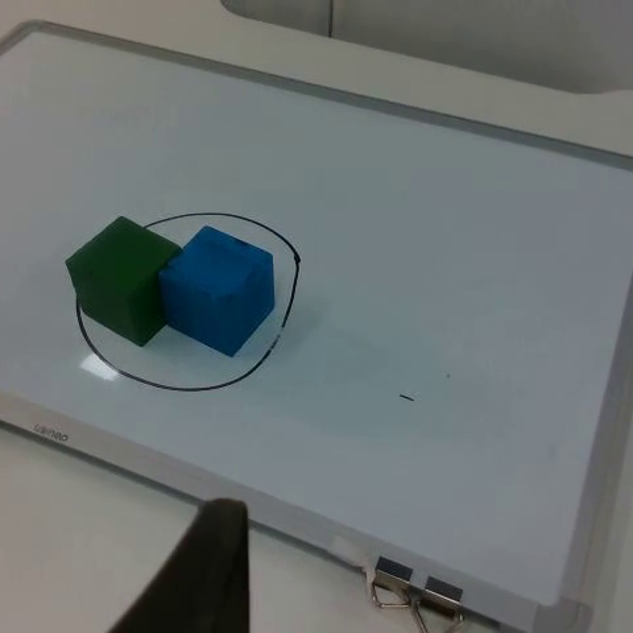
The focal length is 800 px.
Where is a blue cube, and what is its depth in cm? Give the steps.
Pixel: (218, 286)
Edge pixels: (193, 336), (241, 241)
Size in pixels = sqrt((241 - 193)^2 + (336 - 241)^2) = 106 px
Physical size: about 6.5 cm
Depth = focal length * physical size / size in pixels = 800 * 6.5 / 106 = 49.1 cm
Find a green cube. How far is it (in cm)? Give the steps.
Pixel: (115, 269)
Edge pixels: (99, 321), (149, 230)
Size in pixels = sqrt((149 - 99)^2 + (321 - 230)^2) = 104 px
Physical size: about 6.6 cm
Depth = focal length * physical size / size in pixels = 800 * 6.6 / 104 = 50.8 cm
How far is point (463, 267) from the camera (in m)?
0.534
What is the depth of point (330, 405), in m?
0.462
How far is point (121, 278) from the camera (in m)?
0.464
